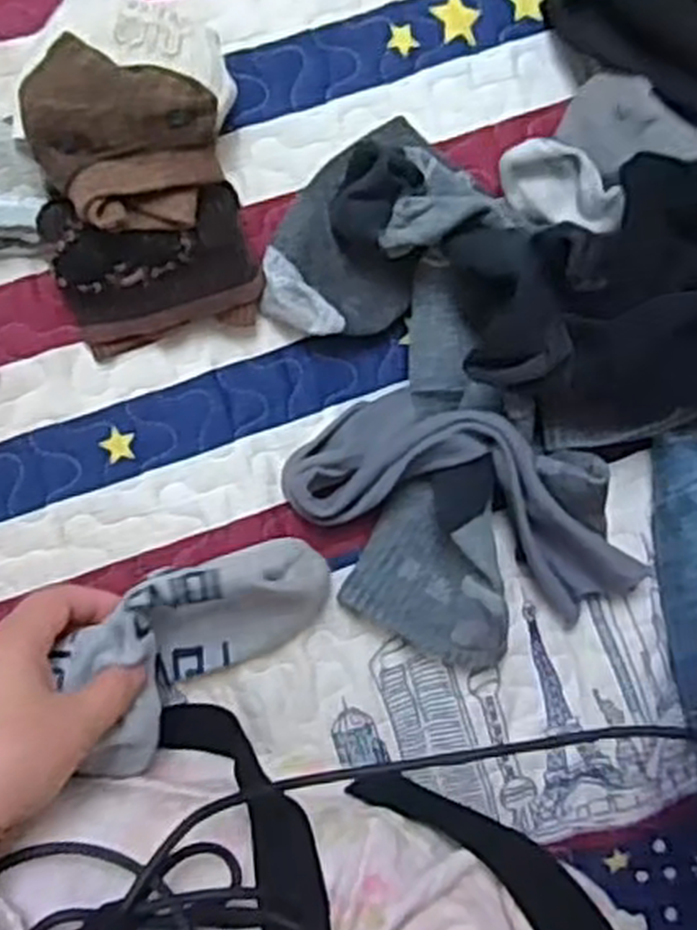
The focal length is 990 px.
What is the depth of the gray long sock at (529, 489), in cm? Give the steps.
Edge pixels: (307, 445), (646, 575)
Actual span: about 17.7 cm
Span in pixels = sqrt((646 - 307)^2 + (575 - 445)^2) = 363 px
Depth = focal length * actual span / span in pixels = 990 * 17.7 / 363 = 48.3 cm
